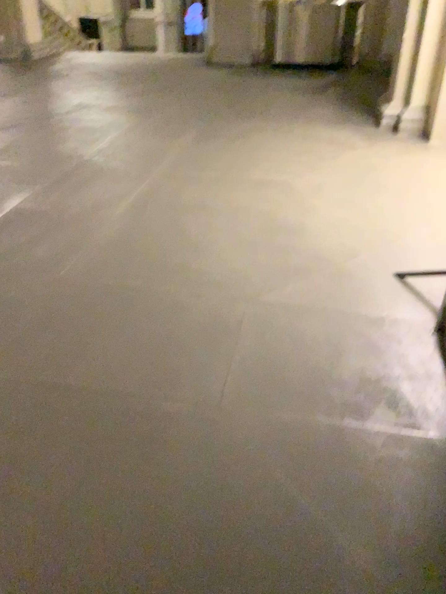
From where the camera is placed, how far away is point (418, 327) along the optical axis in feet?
7.38

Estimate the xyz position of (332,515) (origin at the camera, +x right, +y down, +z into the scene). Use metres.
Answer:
(0.32, 0.66, 1.45)

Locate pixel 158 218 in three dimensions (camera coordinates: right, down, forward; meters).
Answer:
(-0.42, -0.48, 3.27)

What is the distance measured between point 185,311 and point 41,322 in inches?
26.1

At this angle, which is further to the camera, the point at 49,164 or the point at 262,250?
the point at 49,164

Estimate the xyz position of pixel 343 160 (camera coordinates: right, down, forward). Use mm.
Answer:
(1084, -1163, 4414)

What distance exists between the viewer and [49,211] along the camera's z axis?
134 inches

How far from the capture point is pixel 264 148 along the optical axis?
15.4ft

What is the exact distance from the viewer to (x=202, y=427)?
5.74 ft

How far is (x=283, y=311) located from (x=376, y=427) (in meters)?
0.76

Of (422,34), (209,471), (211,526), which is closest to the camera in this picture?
(211,526)

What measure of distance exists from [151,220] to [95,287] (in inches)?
33.5

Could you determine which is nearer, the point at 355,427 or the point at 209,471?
the point at 209,471

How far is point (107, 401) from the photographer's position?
73.0 inches

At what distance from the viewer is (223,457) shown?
1.64 metres

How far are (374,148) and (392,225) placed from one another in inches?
73.4

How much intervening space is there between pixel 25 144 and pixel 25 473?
4.05 meters

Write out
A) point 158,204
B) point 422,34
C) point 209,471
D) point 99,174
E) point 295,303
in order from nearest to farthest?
point 209,471 → point 295,303 → point 158,204 → point 99,174 → point 422,34

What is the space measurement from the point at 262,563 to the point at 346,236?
2115 mm

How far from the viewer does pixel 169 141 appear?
4863mm

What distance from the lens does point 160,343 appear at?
2.14 m

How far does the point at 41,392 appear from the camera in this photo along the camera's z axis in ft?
6.22

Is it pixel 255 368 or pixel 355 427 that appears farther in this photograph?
pixel 255 368
